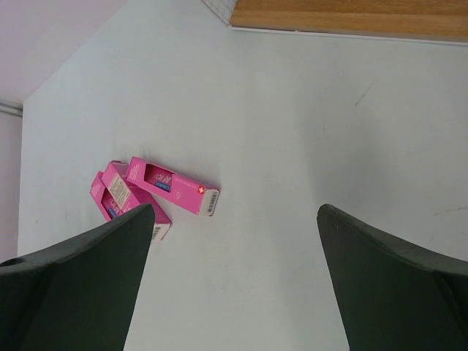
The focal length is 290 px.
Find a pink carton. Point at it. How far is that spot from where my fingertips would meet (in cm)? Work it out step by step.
Where the fingertips would meet: at (234, 209), depth ≈ 14.9 cm
Pink carton: at (195, 197), depth ≈ 35.6 cm
Ahead = object depth - fingertip depth = 35.6 - 14.9 = 20.7 cm
Right of the fingertips ≈ -5.0 cm
Down from the fingertips ≈ 0.8 cm
Total distance = √(ahead² + right² + down²) = √(20.7² + (-5.0)² + 0.8²) = 21.3 cm
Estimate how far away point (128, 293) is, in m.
0.116
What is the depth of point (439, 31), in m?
0.249
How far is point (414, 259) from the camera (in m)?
0.076
